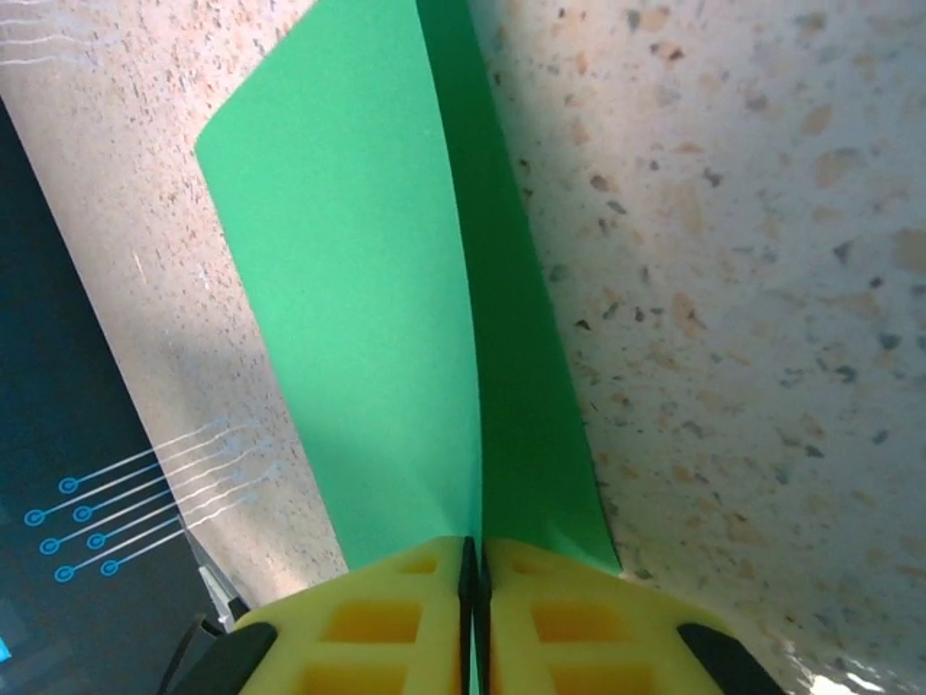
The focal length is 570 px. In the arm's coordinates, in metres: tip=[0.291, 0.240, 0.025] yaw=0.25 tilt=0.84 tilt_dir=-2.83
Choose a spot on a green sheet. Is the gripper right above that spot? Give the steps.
Green sheet: pixel (355, 159)
Spot straight below the gripper: (550, 507)
Gap right in the picture: about -0.035 m
Gap up in the picture: about 0.058 m
Picture right, in the arm's axes = (cos(yaw), sin(yaw)) = (cos(0.25), sin(0.25)) = (0.969, 0.247)
Picture up, in the arm's axes = (-sin(yaw), cos(yaw)) = (-0.247, 0.969)
Move = gap right * picture right + gap up * picture up = -0.035 * (0.969, 0.247) + 0.058 * (-0.247, 0.969) = (-0.048, 0.048) m
Target = tip + move = (0.291, 0.240) + (-0.048, 0.048) = (0.243, 0.288) m
Distance to move = sqrt((-0.048)^2 + 0.048^2) = 0.068 m
Lined up (within 0.02 m)? 0.068 >= 0.02, so no
